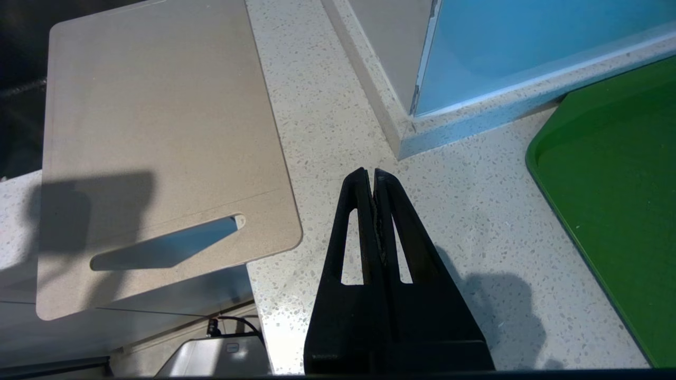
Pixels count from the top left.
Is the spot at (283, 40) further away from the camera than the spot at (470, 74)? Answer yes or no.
yes
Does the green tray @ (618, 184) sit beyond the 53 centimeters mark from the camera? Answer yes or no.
no
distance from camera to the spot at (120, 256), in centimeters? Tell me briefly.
The spot at (120, 256) sits 31.7 centimeters from the camera.
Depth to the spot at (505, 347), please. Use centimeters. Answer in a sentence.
From the lens, the spot at (505, 347) is about 26.1 centimeters away.
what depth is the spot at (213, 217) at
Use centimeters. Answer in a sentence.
The camera's distance to the spot at (213, 217) comes out to 32.4 centimeters.
